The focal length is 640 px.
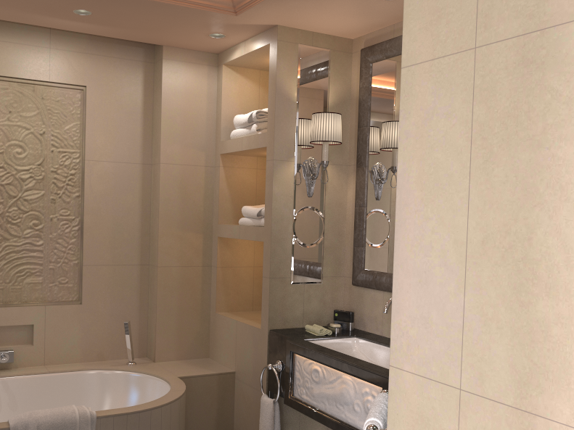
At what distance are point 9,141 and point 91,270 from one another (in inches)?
35.2

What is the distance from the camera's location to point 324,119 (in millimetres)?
3409

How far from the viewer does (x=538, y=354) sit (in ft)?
3.52

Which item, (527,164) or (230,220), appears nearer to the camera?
(527,164)

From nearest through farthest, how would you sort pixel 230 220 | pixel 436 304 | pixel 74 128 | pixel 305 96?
pixel 436 304, pixel 305 96, pixel 74 128, pixel 230 220

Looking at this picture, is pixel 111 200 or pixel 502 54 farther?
pixel 111 200

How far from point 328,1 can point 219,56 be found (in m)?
1.20

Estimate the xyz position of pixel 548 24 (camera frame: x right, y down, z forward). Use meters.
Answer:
(0.42, -0.31, 1.08)

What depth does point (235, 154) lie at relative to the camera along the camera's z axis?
13.3ft

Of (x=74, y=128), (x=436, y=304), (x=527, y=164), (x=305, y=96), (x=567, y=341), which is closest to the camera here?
(x=567, y=341)

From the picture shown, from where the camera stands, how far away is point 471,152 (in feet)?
3.98

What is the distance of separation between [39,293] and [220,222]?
118 centimetres

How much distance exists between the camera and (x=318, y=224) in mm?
3638

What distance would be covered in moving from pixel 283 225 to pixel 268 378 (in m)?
0.84

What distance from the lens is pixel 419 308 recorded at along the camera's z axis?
131 centimetres

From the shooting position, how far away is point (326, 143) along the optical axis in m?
3.47

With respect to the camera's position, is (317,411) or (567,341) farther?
(317,411)

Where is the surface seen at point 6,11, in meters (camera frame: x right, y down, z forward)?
(-1.46, -1.06, 3.32)

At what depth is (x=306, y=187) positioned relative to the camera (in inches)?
141

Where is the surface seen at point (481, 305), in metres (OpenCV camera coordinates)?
(0.35, 0.16, 1.18)

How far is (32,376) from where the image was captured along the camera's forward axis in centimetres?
356

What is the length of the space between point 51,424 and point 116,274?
1356mm

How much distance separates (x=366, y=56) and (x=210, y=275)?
1.66m
